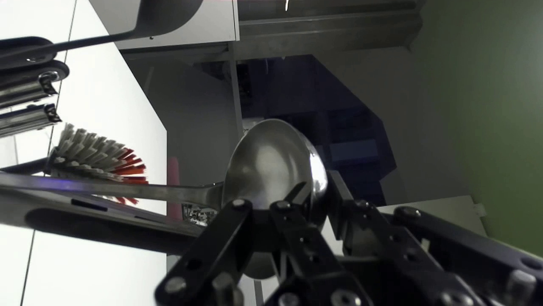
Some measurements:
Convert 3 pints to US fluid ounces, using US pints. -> 48 US fluid ounces
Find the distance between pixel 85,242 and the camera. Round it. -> Around 0.6 meters.
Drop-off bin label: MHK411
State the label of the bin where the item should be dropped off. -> The drop-off bin label is MHK411.
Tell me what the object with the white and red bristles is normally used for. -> Scrubbing or cleaning
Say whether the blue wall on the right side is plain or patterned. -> The wall on the right is green rather than blue, and it looks plain.
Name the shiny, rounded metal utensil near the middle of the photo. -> A metal ladle or large spoon
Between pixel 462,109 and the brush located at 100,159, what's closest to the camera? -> The brush located at 100,159.
